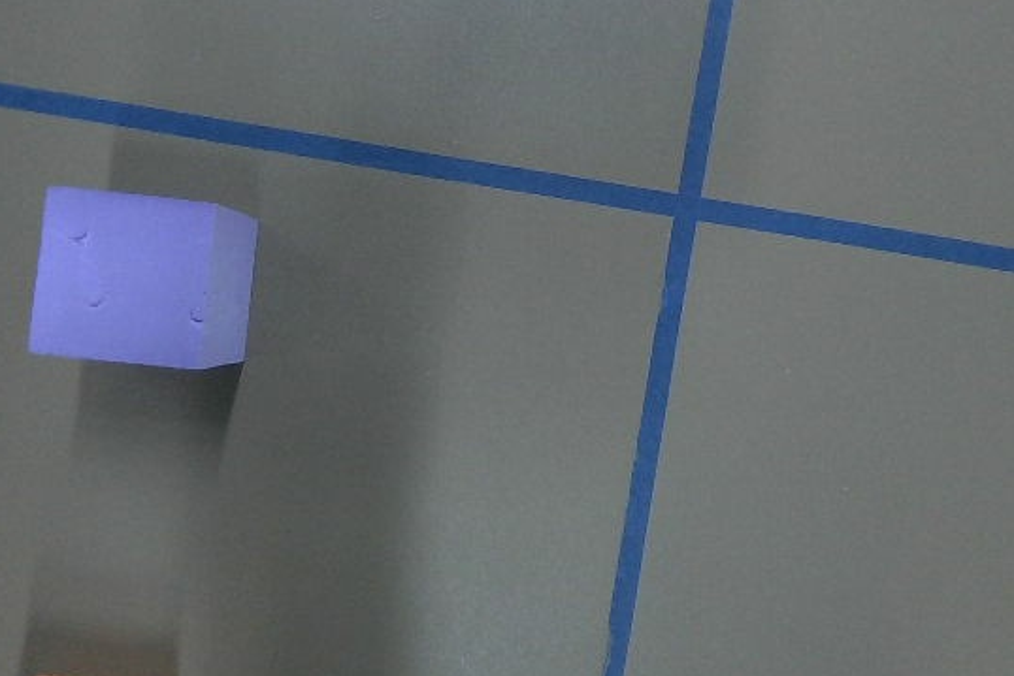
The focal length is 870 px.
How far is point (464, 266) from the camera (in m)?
0.371
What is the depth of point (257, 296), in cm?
36.9
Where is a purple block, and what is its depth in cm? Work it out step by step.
Pixel: (144, 277)
Opposite edges: (38, 269), (250, 290)
Apparent span = sqrt((250 - 38)^2 + (290 - 269)^2) = 213 px
Physical span ≈ 7.8 cm
Distance from the camera = focal length * physical span / apparent span = 870 * 7.8 / 213 = 31.9 cm
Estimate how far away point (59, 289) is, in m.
0.308
